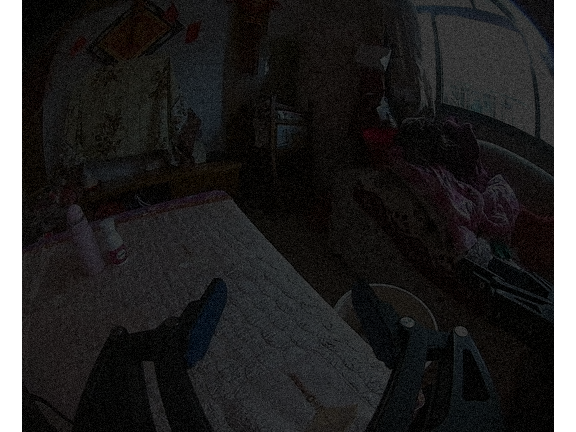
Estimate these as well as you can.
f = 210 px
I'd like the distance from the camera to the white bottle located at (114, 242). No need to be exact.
334 millimetres.
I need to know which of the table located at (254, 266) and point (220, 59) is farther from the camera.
Point (220, 59).
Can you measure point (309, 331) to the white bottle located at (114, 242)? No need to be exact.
439 millimetres.
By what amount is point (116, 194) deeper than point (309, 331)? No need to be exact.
766 millimetres.
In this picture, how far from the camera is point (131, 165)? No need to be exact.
1240 millimetres.
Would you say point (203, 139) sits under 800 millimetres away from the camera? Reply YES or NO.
NO.
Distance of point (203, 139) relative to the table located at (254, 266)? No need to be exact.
1520 millimetres.
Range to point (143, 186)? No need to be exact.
1127 millimetres.
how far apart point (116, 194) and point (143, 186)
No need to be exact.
227 millimetres.
